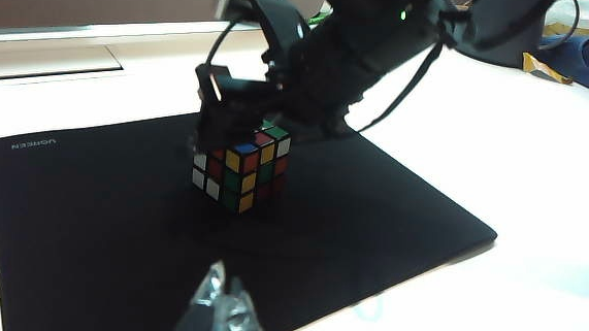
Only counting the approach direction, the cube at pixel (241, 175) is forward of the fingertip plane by 0.22m.
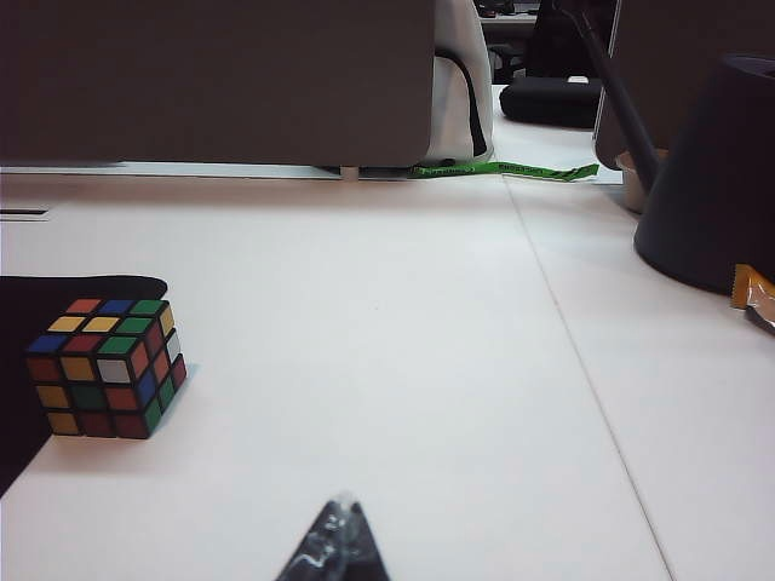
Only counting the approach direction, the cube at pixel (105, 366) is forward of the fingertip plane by 0.16m.
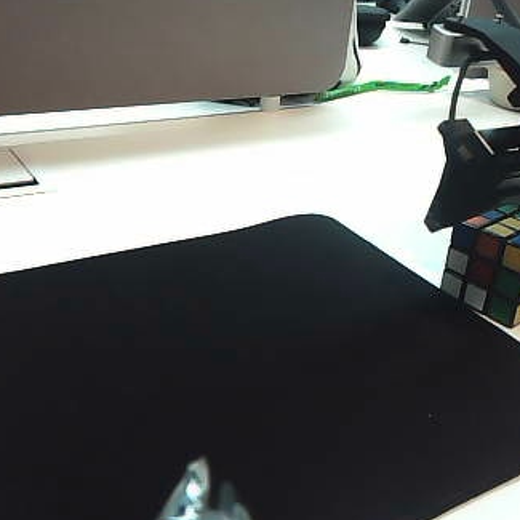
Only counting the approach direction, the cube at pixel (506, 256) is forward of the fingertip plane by 0.33m.
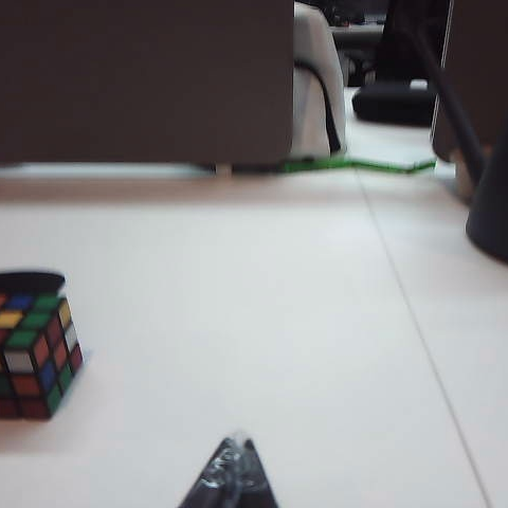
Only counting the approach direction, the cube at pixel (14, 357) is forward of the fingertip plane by 0.15m.
